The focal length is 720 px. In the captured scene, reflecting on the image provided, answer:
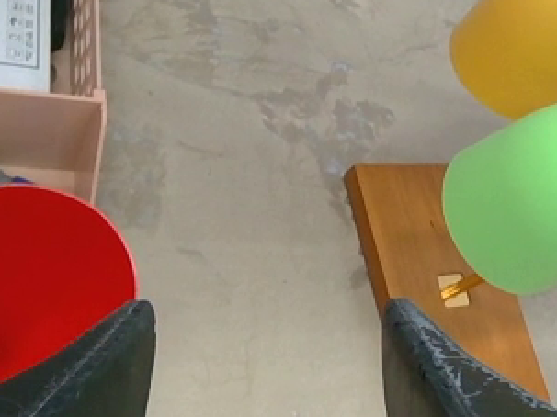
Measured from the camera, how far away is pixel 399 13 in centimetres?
67.1

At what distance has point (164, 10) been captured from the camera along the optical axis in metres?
0.558

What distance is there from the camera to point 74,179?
1.488 ft

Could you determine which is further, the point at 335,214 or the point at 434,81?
the point at 434,81

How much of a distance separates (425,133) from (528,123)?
308mm

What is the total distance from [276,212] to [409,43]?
0.241 metres

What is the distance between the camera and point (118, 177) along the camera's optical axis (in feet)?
1.587

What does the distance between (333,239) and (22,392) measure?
44.6cm

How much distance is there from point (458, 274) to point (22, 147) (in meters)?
0.323

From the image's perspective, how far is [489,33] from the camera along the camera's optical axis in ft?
1.273

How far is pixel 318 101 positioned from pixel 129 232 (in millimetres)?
201

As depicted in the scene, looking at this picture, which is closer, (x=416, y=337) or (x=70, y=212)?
(x=416, y=337)

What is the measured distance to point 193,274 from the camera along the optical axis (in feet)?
1.566

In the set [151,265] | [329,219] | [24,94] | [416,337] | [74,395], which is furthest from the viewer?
[329,219]

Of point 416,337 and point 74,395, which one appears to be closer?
point 74,395

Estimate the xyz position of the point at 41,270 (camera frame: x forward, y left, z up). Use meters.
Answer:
(0.323, 0.105, -0.028)

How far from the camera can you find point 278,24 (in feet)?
1.973

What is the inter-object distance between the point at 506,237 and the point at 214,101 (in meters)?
0.286

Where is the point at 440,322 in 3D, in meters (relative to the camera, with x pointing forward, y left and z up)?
(0.518, -0.118, -0.083)

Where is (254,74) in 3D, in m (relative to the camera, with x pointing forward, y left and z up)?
(0.569, 0.019, 0.107)

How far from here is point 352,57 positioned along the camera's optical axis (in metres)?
0.620

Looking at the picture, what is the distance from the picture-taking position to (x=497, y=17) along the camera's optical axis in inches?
15.01

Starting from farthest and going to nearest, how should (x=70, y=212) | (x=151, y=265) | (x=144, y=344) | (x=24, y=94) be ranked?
1. (x=151, y=265)
2. (x=24, y=94)
3. (x=70, y=212)
4. (x=144, y=344)
